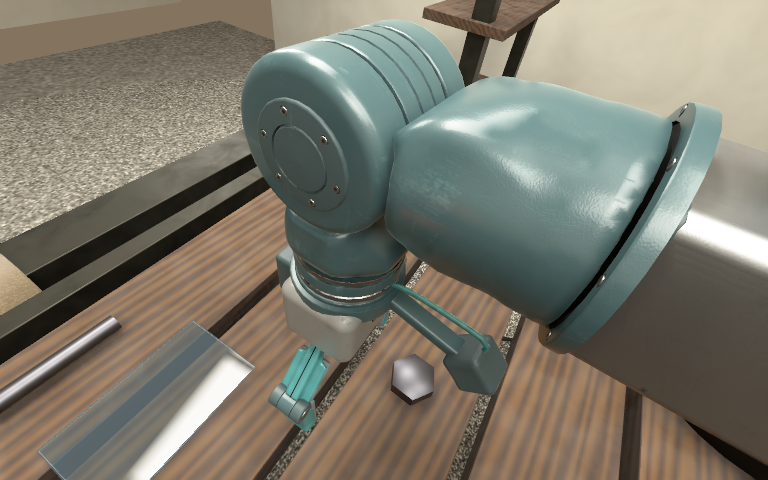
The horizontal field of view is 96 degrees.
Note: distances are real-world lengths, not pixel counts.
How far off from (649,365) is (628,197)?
1.97 inches

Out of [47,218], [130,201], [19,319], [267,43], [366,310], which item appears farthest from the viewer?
[267,43]

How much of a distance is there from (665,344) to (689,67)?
2.445 metres

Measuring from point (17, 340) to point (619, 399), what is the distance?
26.56 inches

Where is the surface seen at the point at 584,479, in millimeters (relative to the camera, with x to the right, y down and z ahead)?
(198, 237, 344)

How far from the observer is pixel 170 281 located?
0.443 metres

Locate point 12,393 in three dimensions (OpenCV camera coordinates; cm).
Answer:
(-34.1, 14.1, 32.0)

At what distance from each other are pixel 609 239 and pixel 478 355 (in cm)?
11.7

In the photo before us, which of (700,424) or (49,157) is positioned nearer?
(700,424)

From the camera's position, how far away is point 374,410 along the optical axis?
0.365 meters

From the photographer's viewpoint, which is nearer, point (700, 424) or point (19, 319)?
point (700, 424)

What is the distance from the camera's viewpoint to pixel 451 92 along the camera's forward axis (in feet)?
0.445

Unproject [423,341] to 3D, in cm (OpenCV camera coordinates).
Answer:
(4.8, 12.4, 42.7)

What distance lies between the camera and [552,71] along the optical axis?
2114 mm

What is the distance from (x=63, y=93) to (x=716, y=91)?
388.0 centimetres

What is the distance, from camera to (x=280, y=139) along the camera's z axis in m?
0.123

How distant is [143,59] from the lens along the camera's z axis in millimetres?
2819

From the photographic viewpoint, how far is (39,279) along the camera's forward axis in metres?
0.451

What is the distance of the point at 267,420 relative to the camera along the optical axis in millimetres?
346

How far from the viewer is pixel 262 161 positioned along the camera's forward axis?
0.140 m

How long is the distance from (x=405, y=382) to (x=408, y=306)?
20.2 centimetres

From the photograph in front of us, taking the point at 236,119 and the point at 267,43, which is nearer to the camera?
the point at 236,119

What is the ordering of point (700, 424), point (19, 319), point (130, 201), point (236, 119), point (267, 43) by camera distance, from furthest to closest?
1. point (267, 43)
2. point (236, 119)
3. point (130, 201)
4. point (19, 319)
5. point (700, 424)
